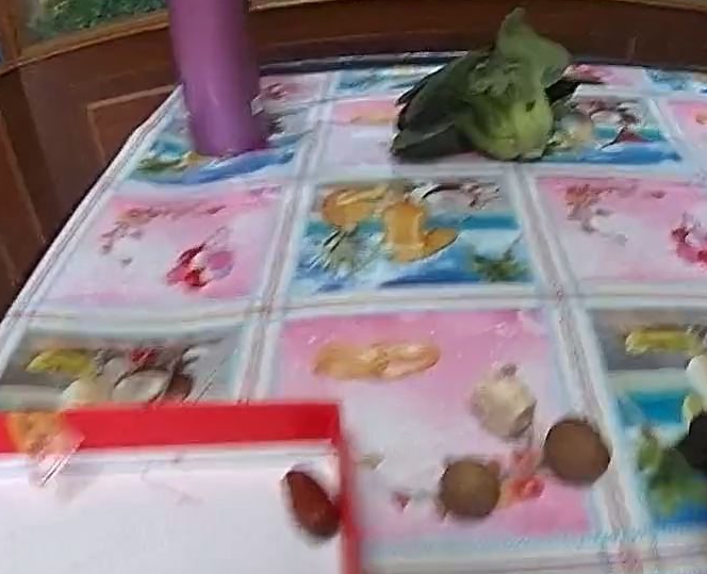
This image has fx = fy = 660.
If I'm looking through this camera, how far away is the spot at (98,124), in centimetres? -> 133.7
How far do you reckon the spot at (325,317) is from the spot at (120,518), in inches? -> 5.5
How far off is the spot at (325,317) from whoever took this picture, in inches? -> 12.6
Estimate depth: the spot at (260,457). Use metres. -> 0.242
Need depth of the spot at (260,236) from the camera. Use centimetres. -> 39.4
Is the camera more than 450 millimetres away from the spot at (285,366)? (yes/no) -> no
